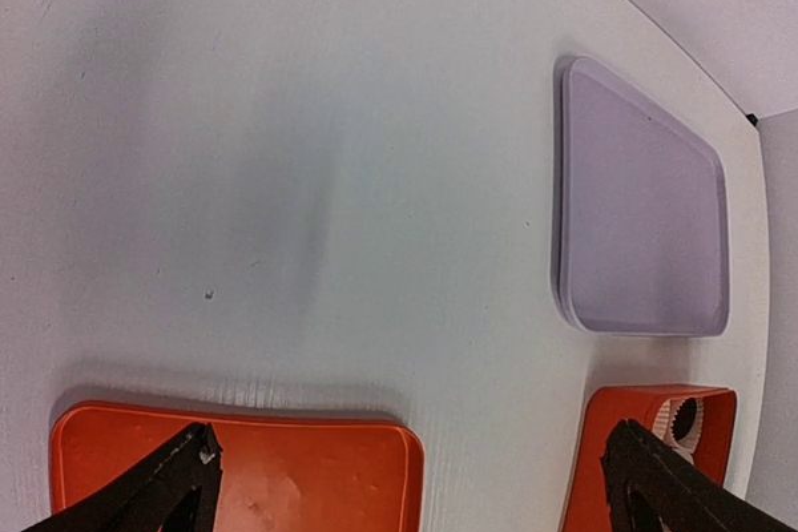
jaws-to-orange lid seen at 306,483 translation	left 0.053 meters, down 0.116 meters and forward 0.061 meters
